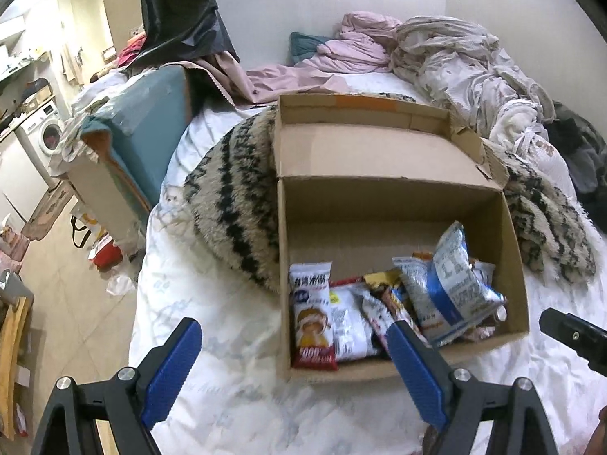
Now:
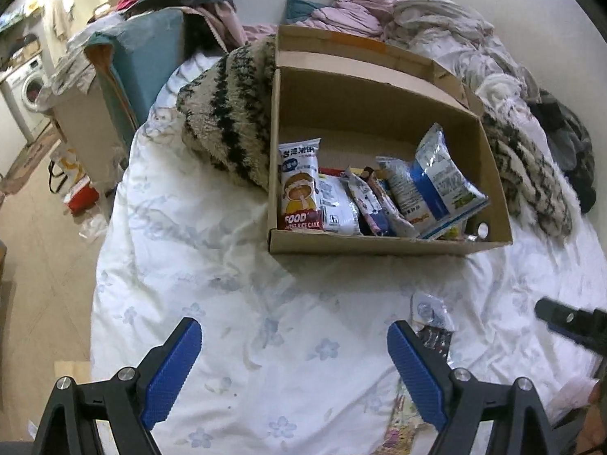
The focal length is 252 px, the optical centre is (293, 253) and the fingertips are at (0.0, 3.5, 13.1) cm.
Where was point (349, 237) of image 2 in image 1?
[361, 365]
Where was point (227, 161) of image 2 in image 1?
[241, 270]
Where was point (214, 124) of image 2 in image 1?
[224, 232]
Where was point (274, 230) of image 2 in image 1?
[290, 370]
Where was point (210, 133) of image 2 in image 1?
[220, 242]
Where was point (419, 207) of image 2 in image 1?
[434, 316]
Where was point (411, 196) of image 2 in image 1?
[426, 305]
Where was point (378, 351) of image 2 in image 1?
[388, 444]
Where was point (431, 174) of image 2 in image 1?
[448, 286]
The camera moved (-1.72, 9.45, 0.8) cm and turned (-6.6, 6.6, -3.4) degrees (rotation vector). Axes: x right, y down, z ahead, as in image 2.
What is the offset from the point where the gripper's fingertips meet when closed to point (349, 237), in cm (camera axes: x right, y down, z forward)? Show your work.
Match in image 1: (361, 365)
Lens distortion: too large to triangulate
Depth by eye ≈ 19.0 cm
Right of the camera = (x - centre x) · depth / focal length = (349 - 293) · 19.0 / 252 = 4.2 cm
Down from the camera = (y - centre y) · depth / focal length = (237 - 253) · 19.0 / 252 = -1.2 cm
From the fingertips = (right, down, depth) - fingertips = (4.2, -1.2, 19.0) - (0.0, 3.5, 13.1) = (4.2, -4.7, 5.9) cm
Would closing now pinch that exact spot? no
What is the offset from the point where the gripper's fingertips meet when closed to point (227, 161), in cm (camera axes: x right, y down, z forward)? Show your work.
Match in image 1: (241, 270)
Lens distortion: too large to triangulate
Depth by eye ≈ 28.8 cm
Right of the camera ≈ -8.1 cm
Down from the camera ≈ -11.3 cm
From the fingertips = (right, down, depth) - fingertips = (-8.1, -11.3, 28.8) - (0.0, 3.5, 13.1) = (-8.1, -14.8, 15.7) cm
Would closing now pinch that exact spot? no
